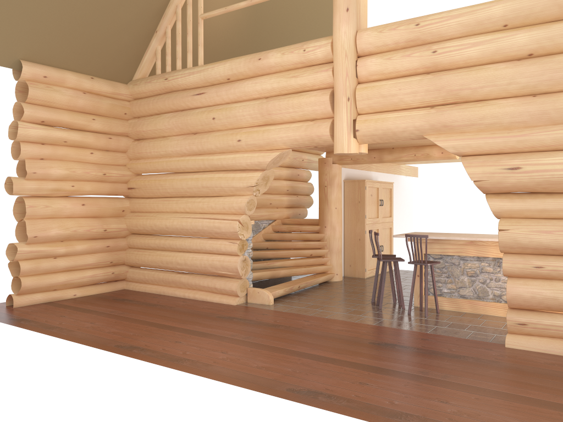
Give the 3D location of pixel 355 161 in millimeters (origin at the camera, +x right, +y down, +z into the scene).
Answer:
(1688, -1136, 11128)

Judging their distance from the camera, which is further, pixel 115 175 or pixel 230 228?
pixel 115 175

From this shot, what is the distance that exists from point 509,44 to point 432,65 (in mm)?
996

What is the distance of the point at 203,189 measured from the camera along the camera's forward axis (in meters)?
9.32

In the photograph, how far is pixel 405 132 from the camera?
23.0 feet

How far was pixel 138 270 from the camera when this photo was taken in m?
10.4

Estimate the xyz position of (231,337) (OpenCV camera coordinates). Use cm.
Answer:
(-68, 173, 667)

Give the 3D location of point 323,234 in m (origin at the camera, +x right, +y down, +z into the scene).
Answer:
(0.99, 0.56, 11.46)

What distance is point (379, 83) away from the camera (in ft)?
23.7

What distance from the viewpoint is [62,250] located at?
9260 millimetres

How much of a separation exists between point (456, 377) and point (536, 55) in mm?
4123

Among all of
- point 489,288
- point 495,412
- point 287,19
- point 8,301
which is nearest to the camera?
point 495,412

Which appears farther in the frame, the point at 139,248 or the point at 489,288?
the point at 139,248

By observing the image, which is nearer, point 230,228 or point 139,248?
point 230,228

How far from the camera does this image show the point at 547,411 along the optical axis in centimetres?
425

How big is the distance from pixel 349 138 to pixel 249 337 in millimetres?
3291

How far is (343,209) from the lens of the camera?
12.2 m

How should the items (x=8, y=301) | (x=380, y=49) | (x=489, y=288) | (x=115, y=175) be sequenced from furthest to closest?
1. (x=115, y=175)
2. (x=8, y=301)
3. (x=489, y=288)
4. (x=380, y=49)

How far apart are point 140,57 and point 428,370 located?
27.4 ft

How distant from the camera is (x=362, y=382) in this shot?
4.97m

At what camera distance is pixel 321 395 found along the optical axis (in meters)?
4.62

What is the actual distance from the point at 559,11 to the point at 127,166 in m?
8.24

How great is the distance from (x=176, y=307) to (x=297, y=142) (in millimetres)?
3569
